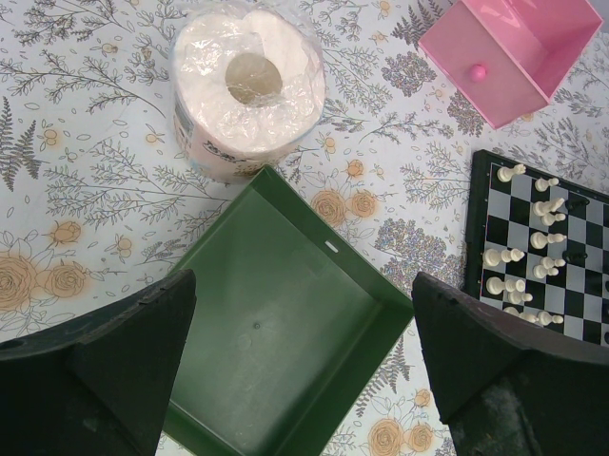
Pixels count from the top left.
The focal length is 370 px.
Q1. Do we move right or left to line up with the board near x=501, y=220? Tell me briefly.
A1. From what I can see, right.

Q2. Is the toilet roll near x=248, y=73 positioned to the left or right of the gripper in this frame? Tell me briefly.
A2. Going by the photo, left.

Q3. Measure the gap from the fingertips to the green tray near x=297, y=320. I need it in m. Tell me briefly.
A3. That's about 0.212 metres.

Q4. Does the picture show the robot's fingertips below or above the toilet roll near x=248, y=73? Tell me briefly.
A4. The robot's fingertips appear below the toilet roll near x=248, y=73 in the picture.

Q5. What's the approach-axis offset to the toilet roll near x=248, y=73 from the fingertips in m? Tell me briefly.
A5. Around 0.171 metres forward.

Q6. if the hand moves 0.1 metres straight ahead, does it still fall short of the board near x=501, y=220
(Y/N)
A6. Y

